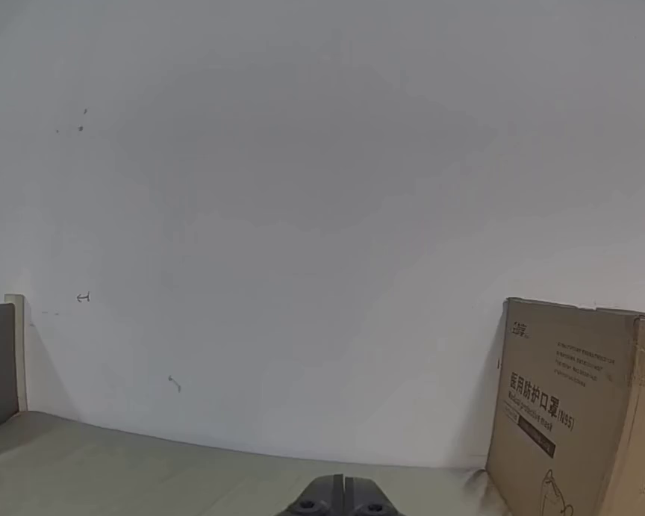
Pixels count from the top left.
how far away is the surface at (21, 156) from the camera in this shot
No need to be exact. ~49 in
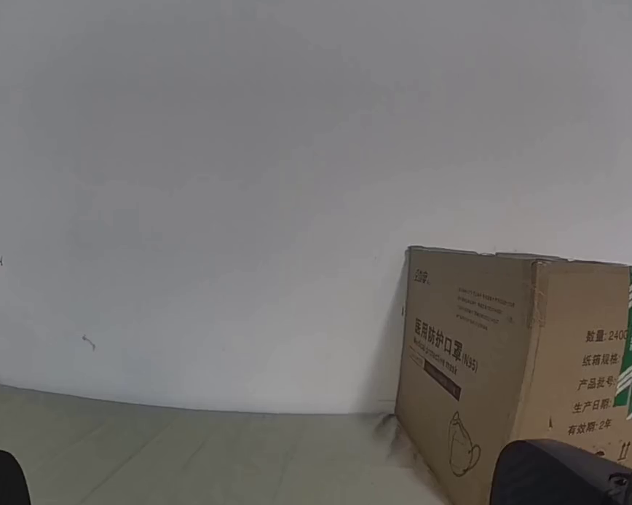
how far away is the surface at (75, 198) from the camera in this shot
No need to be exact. ~42 in
